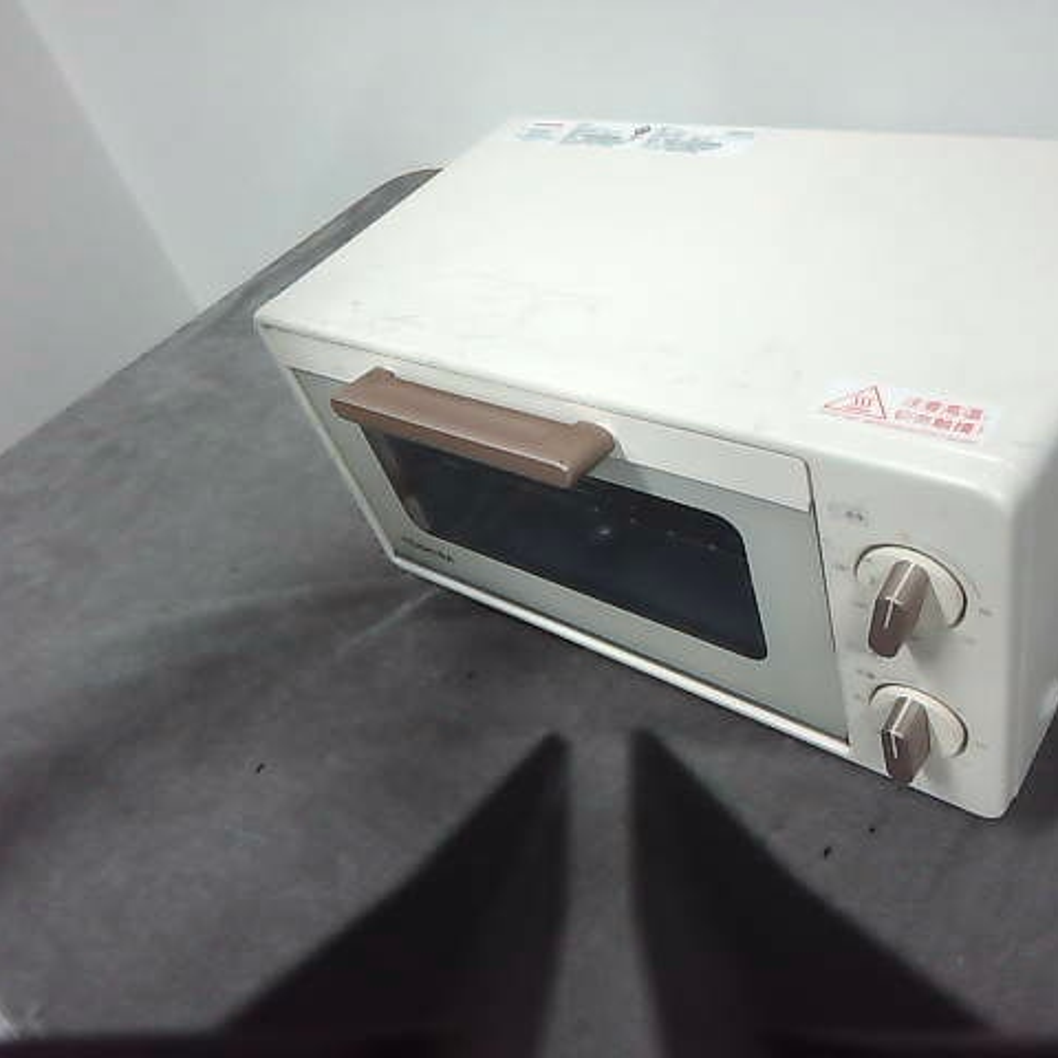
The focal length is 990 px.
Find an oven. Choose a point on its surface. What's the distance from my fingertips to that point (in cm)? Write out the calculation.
Where the fingertips would meet: pixel (603, 764), depth ≈ 12.3 cm
Oven: pixel (754, 422), depth ≈ 32.5 cm
Ahead = object depth - fingertip depth = 32.5 - 12.3 = 20.2 cm
Right of the fingertips ≈ 5.1 cm
Down from the fingertips ≈ -6.4 cm
Total distance = √(ahead² + right² + down²) = √(20.2² + 5.1² + (-6.4)²) = 21.8 cm
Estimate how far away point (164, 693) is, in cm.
60.0
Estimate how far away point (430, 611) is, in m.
0.59
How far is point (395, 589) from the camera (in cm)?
61.5
